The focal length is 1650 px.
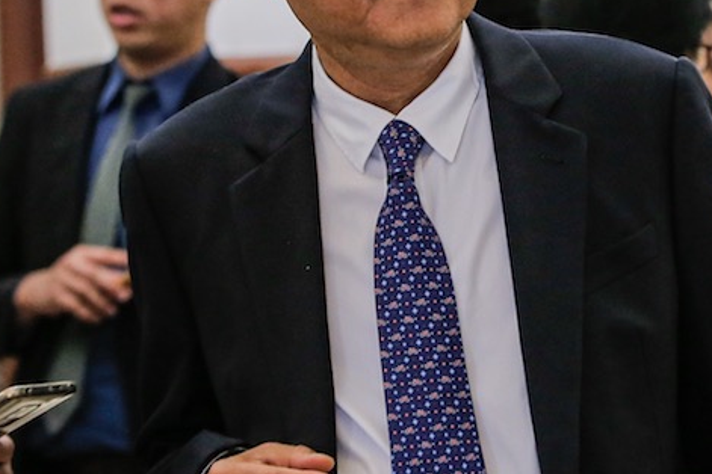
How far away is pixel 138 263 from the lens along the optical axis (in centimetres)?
182

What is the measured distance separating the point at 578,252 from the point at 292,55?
3.30 metres

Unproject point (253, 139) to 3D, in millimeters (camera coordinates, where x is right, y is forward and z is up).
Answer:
(-112, 1784, 106)

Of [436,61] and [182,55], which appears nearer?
[436,61]

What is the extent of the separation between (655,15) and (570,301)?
0.85 m

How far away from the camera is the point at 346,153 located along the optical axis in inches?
69.8

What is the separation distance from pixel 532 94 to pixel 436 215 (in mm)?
162

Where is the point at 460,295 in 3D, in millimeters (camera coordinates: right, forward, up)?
(107, 1692, -60)

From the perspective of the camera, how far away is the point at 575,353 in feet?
5.28

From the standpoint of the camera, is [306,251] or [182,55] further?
[182,55]

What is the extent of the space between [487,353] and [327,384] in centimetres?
17

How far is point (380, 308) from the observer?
1688 millimetres

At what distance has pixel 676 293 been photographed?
167 cm

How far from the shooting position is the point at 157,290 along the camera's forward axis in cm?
180

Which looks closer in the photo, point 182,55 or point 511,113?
point 511,113

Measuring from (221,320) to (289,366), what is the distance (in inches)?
4.3

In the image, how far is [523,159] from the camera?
169cm

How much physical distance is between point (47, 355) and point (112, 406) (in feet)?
0.62

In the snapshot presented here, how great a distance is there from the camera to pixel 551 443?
1601mm

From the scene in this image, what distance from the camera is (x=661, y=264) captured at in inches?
65.1

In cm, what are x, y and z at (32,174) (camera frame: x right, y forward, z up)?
(-61, 308, 12)
